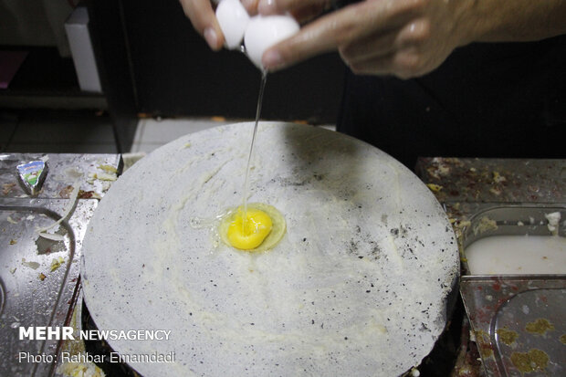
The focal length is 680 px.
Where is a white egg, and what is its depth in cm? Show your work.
Position in the image: (267, 34)
Opposite edges: (246, 50), (290, 15)
Apparent size = √((290 − 246)² + (50 − 15)²) = 56 px
Real size ≈ 4.7 cm
Distance = focal length × real size ÷ apparent size = 680 × 4.7 ÷ 56 = 57.1 cm
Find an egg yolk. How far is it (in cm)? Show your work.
Position in the image: (249, 229)
Opposite edges: (230, 243), (268, 215)
Apparent size = √((268 − 230)² + (243 − 215)²) = 47 px
Real size ≈ 4.2 cm
Distance = focal length × real size ÷ apparent size = 680 × 4.2 ÷ 47 = 60.8 cm
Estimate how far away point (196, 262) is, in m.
0.596
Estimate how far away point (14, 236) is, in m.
0.624
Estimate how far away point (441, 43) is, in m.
0.551
